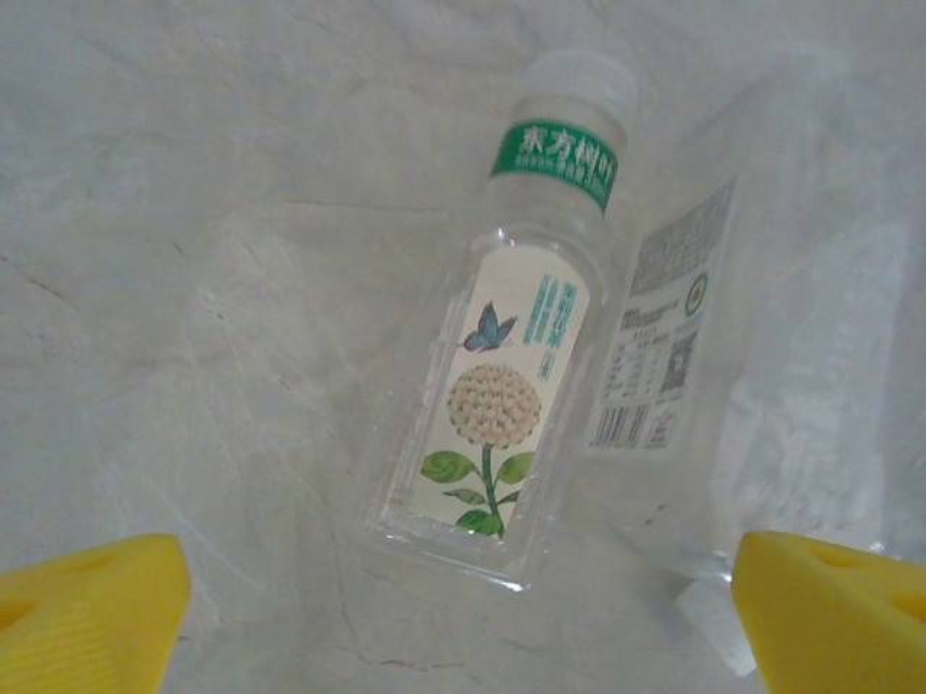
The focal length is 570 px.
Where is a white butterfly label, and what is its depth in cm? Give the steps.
Pixel: (528, 302)
Edge pixels: (453, 523), (546, 251)
Span in pixels = sqrt((546 - 453)**2 + (523 - 251)**2) = 287 px
Actual span ~ 7.6 cm
Depth = focal length * actual span / span in pixels = 570 * 7.6 / 287 = 15.1 cm
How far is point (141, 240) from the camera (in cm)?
19.3
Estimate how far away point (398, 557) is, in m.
0.195
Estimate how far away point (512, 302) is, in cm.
15.1
